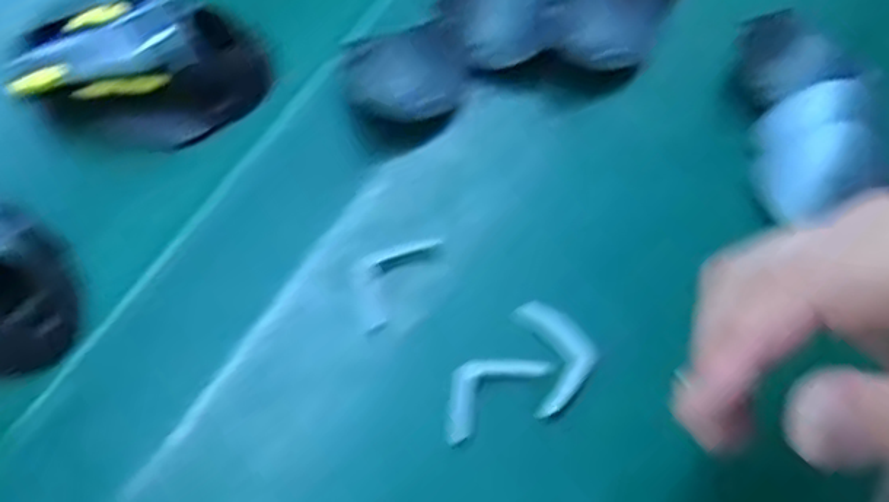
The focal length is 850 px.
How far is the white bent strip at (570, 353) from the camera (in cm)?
35.4
